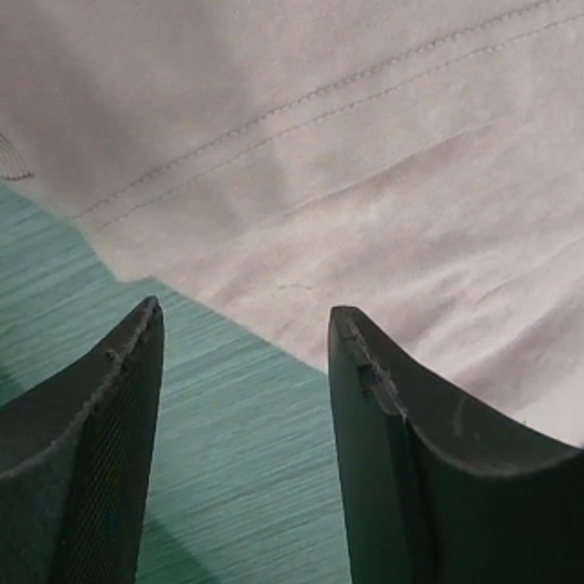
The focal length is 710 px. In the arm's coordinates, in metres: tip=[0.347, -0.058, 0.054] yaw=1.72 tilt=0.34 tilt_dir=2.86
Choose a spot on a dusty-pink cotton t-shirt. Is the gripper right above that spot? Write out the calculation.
Dusty-pink cotton t-shirt: pixel (410, 58)
Going straight down, the gripper lands at: (230, 218)
Offset right in the picture ≈ 0.042 m
Offset up in the picture ≈ 0.040 m
Picture right, in the arm's axes = (cos(yaw), sin(yaw)) = (cos(1.72), sin(1.72)) = (-0.149, 0.989)
Picture up, in the arm's axes = (-sin(yaw), cos(yaw)) = (-0.989, -0.149)
Move = offset right * picture right + offset up * picture up = 0.042 * (-0.149, 0.989) + 0.040 * (-0.989, -0.149) = (-0.046, 0.036) m
Goal = tip + move = (0.347, -0.058) + (-0.046, 0.036) = (0.301, -0.022) m
Length of the move = sqrt((-0.046)^2 + 0.036^2) = 0.058 m
Lined up (within 0.02 m)? 0.058 >= 0.02, so no
